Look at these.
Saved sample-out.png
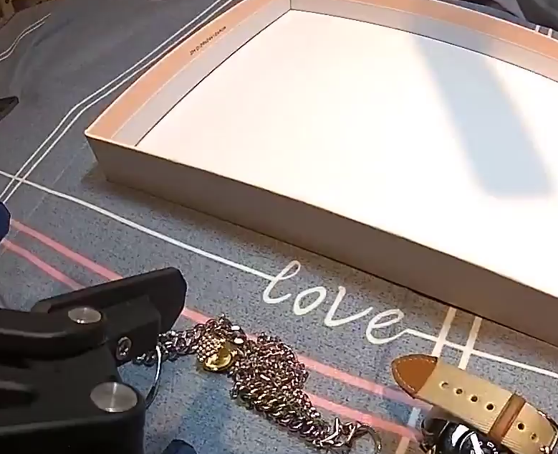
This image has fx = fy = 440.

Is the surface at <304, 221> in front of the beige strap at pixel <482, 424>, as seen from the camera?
No.

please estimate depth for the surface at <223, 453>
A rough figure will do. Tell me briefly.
It's about 16 centimeters away.

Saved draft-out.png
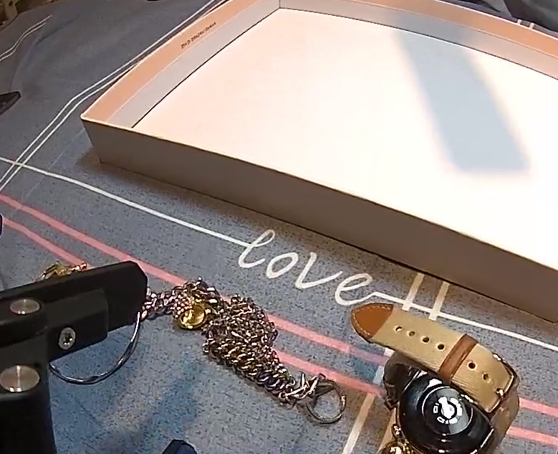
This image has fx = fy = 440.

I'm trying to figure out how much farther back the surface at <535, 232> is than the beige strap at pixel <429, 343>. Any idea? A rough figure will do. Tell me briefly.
It's 8 centimeters farther away.

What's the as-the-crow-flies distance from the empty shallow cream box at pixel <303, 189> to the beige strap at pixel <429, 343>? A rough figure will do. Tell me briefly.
The distance is about 10 centimeters.

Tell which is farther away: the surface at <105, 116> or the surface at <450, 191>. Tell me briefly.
The surface at <105, 116>, it's more distant.

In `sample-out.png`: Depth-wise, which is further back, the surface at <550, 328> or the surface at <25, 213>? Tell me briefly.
Farther: the surface at <25, 213>

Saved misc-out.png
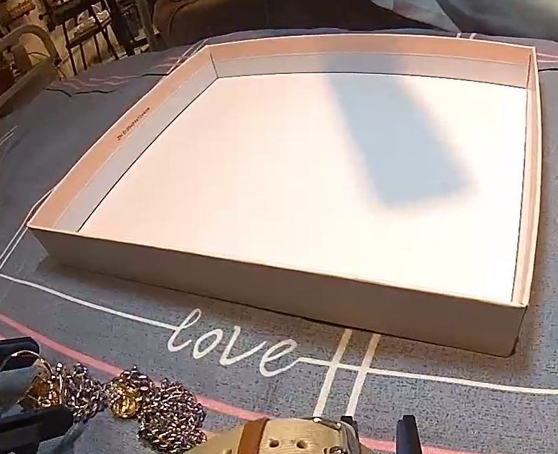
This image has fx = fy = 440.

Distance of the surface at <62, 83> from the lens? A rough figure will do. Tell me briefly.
The camera is 61 centimeters from the surface at <62, 83>.

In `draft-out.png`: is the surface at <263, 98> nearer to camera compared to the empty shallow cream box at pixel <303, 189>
No.

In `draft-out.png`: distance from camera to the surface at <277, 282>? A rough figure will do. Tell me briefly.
It's 20 centimeters away.

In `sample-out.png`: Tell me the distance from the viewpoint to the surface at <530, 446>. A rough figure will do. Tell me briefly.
The surface at <530, 446> sits about 10 centimeters away.

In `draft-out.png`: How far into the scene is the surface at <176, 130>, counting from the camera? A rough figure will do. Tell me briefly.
Depth: 29 centimeters.

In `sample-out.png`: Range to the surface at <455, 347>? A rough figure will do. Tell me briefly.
Estimated at 18 centimeters.

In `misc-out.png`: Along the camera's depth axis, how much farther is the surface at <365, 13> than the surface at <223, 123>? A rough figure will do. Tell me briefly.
Something like 68 centimeters.

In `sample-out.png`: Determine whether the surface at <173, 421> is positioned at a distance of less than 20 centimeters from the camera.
Yes.

